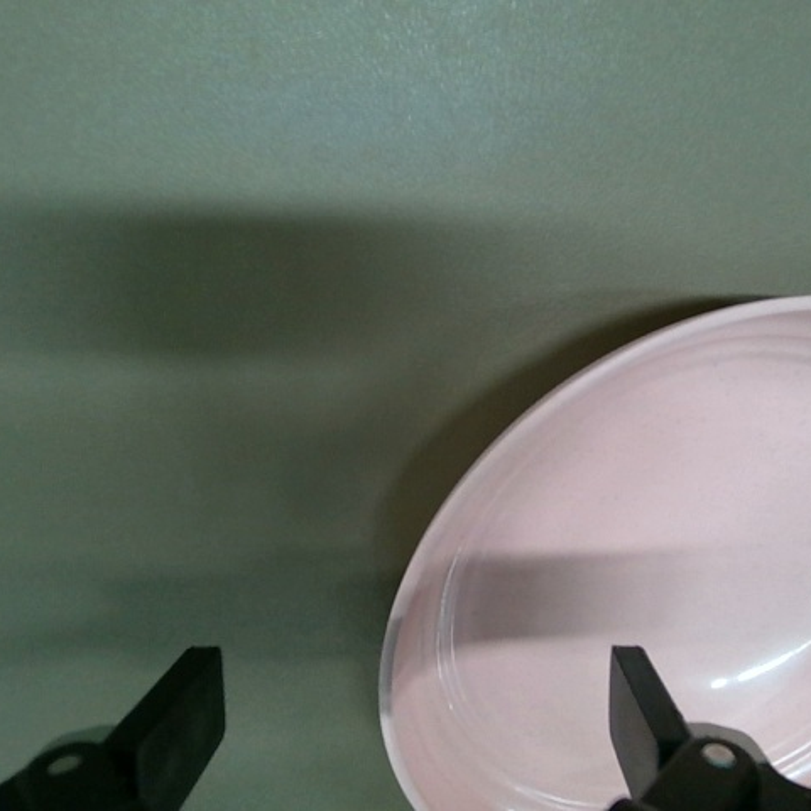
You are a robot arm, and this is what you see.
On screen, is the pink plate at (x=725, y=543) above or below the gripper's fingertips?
above

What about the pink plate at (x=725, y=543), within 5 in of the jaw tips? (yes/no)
yes

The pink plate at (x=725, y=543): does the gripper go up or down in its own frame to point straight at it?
up

